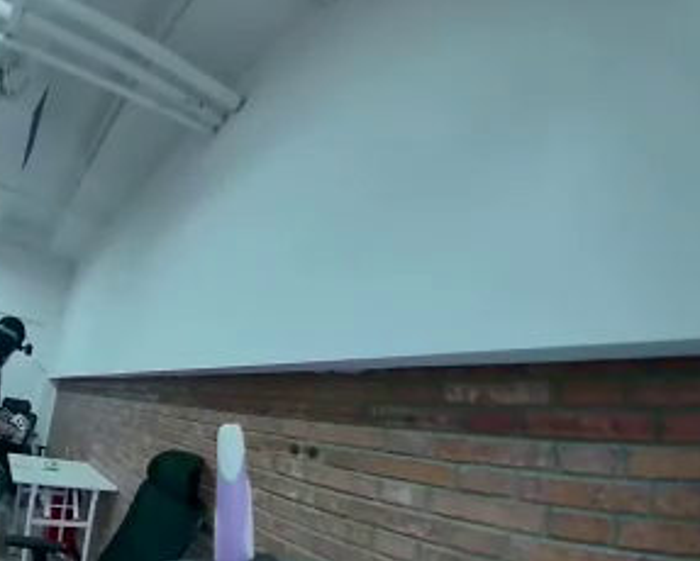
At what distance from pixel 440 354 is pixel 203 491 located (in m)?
0.99

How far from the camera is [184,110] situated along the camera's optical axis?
5.598 ft

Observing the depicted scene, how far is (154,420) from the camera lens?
4.882ft

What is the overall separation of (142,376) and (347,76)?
1.69 metres

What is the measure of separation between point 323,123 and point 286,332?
70.9cm

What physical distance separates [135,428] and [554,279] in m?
1.94

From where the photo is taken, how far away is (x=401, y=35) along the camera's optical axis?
1.12 meters

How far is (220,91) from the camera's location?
5.398ft

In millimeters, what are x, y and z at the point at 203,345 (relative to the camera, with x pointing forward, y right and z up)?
(1195, -507, -218)

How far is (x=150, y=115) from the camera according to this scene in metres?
2.15

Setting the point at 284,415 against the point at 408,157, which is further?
the point at 284,415

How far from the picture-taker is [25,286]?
3.32 meters

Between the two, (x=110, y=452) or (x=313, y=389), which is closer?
(x=313, y=389)

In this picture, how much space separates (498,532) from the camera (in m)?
0.59

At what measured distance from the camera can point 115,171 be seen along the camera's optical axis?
257.3 centimetres

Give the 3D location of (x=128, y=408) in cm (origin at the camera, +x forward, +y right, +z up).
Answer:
(173.6, -125.6, -71.5)

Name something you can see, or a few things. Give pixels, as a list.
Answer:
- toothbrush [232, 501]
